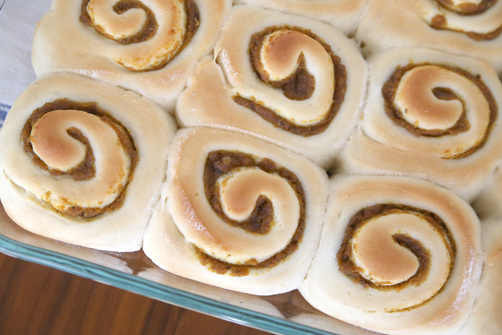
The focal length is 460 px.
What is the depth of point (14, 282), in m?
0.239
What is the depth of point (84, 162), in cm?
19.0
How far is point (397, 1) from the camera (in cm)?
21.0
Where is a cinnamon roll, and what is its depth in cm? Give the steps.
Position in the image: (278, 84)
Edges: (194, 73), (364, 93)
Apparent size = sqrt((364 - 194)**2 + (93 - 73)**2) = 171 px
True size ~ 7.5 cm
Depth = focal length * true size / apparent size = 460 * 7.5 / 171 = 20.2 cm
